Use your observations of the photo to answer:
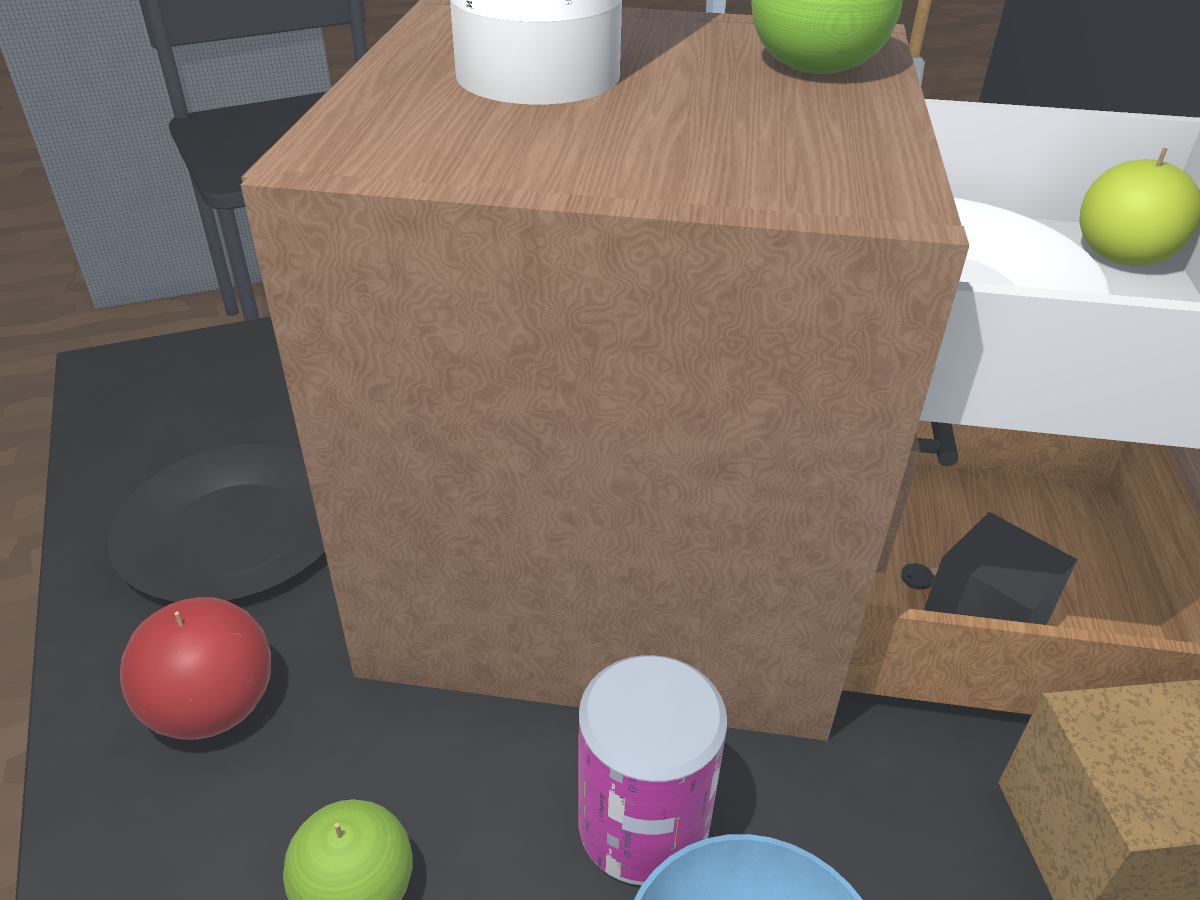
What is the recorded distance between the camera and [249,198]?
1.384 ft

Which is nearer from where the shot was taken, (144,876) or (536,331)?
(536,331)

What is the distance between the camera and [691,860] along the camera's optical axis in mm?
510

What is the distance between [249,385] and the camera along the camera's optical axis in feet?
2.872

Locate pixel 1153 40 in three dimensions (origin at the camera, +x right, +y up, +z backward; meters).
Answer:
(0.509, 0.376, -0.903)

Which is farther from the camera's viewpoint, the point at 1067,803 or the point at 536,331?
the point at 1067,803

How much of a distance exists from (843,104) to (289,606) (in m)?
0.477

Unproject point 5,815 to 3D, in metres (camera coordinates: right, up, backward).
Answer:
(-0.791, -0.486, -1.307)

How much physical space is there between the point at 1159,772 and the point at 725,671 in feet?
0.738

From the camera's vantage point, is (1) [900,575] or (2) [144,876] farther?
(1) [900,575]

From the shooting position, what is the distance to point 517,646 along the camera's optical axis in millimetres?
590

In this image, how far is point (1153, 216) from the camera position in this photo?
551 millimetres

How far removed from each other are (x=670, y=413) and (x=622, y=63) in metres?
0.215

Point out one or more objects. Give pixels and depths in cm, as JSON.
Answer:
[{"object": "can", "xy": [647, 763], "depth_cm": 46.6}, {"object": "block", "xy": [1000, 575], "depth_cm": 60.4}]

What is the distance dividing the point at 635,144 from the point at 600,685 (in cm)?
26.6

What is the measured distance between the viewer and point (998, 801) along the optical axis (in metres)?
0.575

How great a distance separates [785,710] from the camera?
591 mm

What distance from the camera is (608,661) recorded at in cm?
58.6
